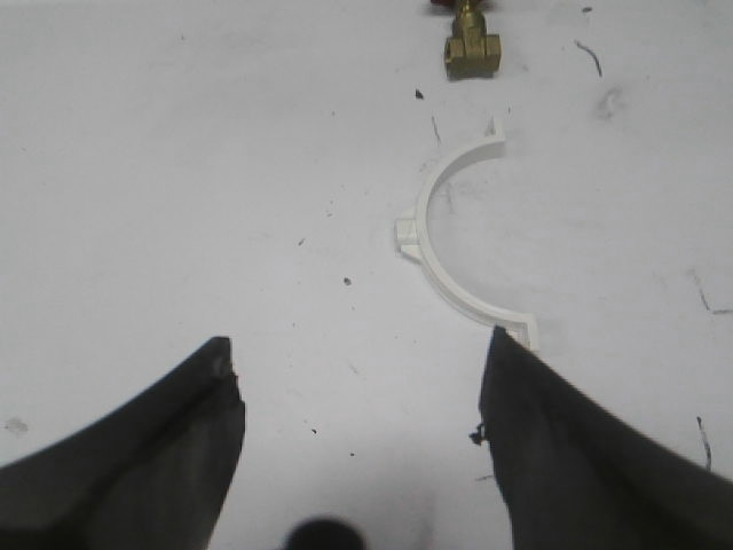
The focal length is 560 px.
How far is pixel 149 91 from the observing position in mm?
380

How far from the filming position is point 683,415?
1.001 feet

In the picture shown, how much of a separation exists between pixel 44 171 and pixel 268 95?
0.489 ft

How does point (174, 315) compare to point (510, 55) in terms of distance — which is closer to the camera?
point (174, 315)

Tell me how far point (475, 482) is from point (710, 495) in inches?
9.59

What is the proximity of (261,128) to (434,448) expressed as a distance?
0.224m

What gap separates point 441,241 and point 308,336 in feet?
0.322

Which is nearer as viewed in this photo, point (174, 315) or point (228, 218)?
point (174, 315)

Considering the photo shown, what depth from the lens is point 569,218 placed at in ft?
1.141

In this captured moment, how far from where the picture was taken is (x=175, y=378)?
0.098 meters

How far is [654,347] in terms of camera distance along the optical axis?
31.8 cm

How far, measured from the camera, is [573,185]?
0.357 m

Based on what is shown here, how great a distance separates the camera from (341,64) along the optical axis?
390mm

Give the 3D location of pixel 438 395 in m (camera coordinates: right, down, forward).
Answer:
(0.039, 0.080, 0.307)

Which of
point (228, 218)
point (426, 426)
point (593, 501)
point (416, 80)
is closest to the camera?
point (593, 501)

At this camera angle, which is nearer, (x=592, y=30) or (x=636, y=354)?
(x=636, y=354)

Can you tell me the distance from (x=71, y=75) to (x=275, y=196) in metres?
0.170

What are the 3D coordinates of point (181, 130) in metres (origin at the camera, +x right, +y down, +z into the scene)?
(-0.122, -0.078, 0.369)

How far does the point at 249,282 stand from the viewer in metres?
0.330

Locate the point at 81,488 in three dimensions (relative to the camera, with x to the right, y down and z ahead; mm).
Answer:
(-33, 27, 65)

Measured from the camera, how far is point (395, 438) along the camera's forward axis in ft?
0.981

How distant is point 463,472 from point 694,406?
5.20 inches

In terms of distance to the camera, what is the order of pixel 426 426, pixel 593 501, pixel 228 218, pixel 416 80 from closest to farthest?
1. pixel 593 501
2. pixel 426 426
3. pixel 228 218
4. pixel 416 80
